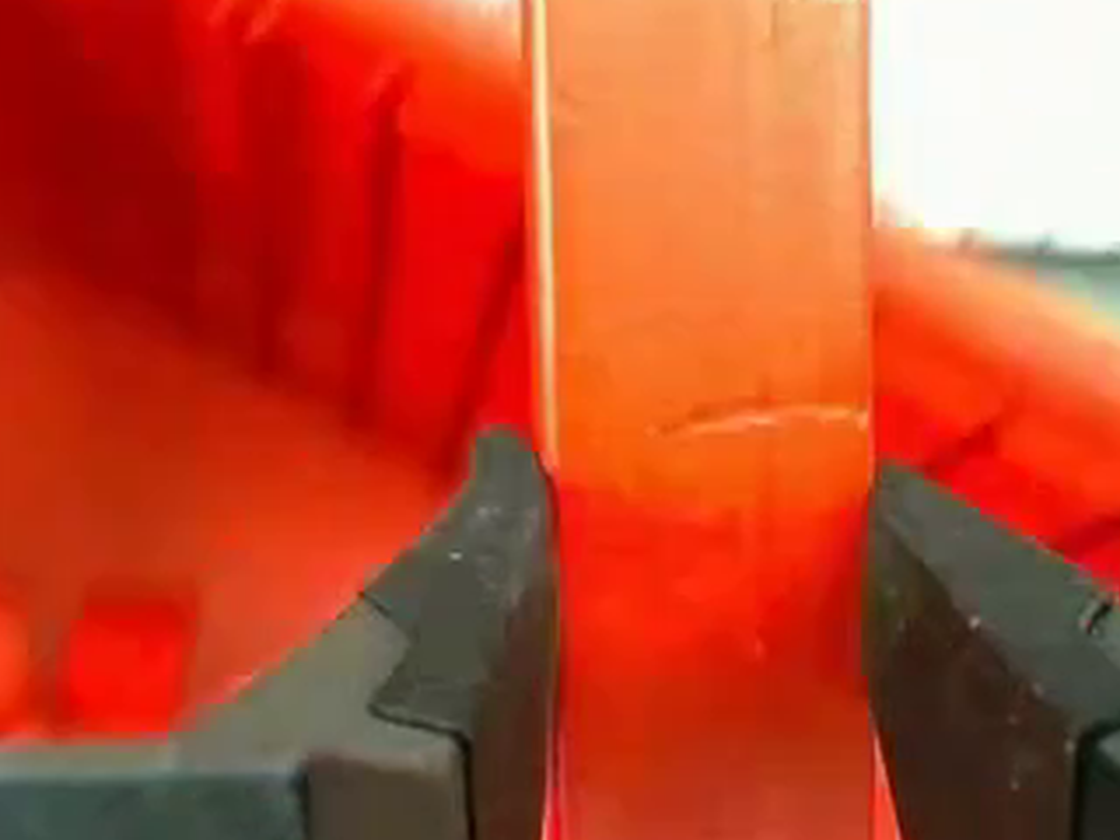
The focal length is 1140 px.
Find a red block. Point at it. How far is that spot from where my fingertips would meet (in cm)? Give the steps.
Where the fingertips would meet: pixel (702, 507), depth ≈ 11.0 cm
Red block: pixel (694, 372), depth ≈ 10.0 cm
Forward = object depth - fingertip depth = 10.0 - 11.0 = -1.0 cm
Right of the fingertips ≈ -0.2 cm
Down from the fingertips ≈ -1.3 cm
Straight-line distance = √(forward² + right² + down²) = √((-1.0)² + (-0.2)² + (-1.3)²) = 1.7 cm
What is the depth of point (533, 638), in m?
0.085
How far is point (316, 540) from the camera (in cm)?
36.1
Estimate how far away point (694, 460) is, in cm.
10.1
